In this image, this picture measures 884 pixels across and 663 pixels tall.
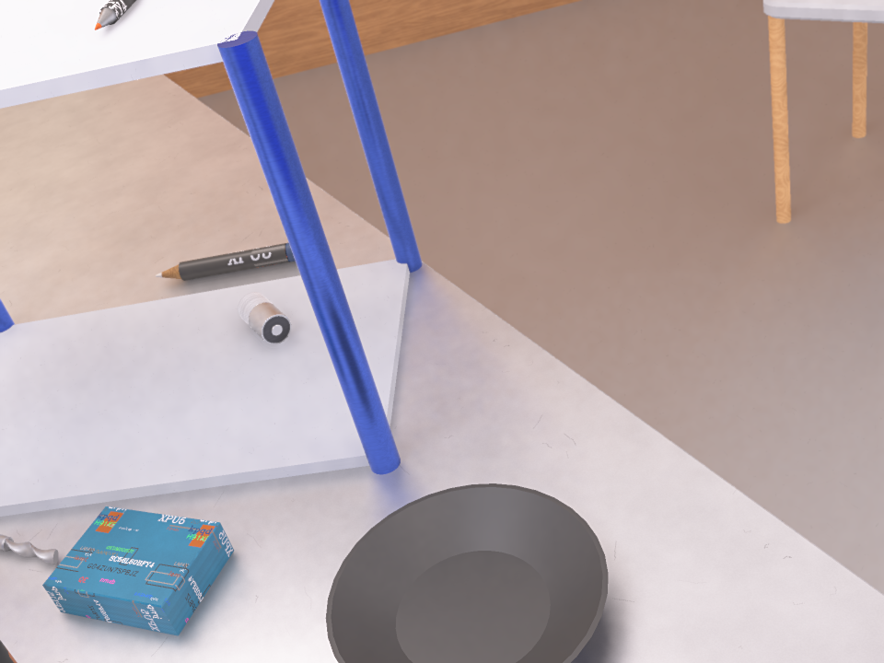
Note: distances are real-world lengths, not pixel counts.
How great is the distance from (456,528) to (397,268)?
317 mm

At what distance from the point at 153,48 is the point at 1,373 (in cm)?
44.8

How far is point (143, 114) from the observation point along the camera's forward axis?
136.0 cm

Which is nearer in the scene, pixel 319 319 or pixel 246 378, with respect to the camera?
pixel 319 319

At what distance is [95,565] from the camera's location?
0.628 m

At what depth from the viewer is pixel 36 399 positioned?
0.832 m

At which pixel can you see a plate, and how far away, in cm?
(471, 582), 58.2 cm

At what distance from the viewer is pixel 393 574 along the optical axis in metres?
0.593

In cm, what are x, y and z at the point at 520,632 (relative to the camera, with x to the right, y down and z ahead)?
(4.2, 16.1, 54.7)

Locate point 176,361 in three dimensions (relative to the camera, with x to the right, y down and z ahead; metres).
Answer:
(-0.216, 0.024, 0.830)

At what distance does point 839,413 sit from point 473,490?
1.164 metres

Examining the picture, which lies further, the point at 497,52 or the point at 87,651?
the point at 497,52

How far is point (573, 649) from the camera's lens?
50.7 centimetres

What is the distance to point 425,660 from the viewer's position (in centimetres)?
54.5

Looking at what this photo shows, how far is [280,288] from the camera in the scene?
887mm

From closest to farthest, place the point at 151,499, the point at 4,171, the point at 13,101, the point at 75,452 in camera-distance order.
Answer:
the point at 13,101 < the point at 151,499 < the point at 75,452 < the point at 4,171

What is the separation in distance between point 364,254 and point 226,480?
0.290 m

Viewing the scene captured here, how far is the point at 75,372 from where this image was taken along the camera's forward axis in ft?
2.793
